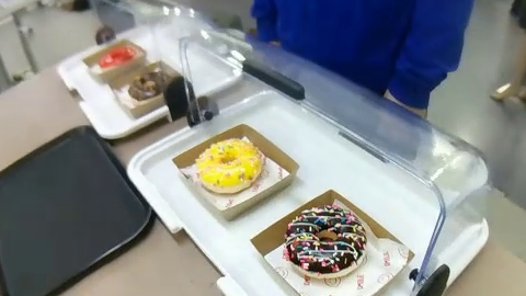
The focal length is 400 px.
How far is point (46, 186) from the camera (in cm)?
57.5
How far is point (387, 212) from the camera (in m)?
0.513
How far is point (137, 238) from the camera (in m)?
0.498
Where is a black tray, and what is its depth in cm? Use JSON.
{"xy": [65, 208], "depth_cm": 53.8}
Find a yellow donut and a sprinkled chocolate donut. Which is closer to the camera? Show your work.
Yellow donut: at (230, 164), depth ≈ 52.9 cm
Sprinkled chocolate donut: at (326, 238), depth ≈ 44.5 cm
Compare the depths: 44.5 < 52.9
Answer: sprinkled chocolate donut
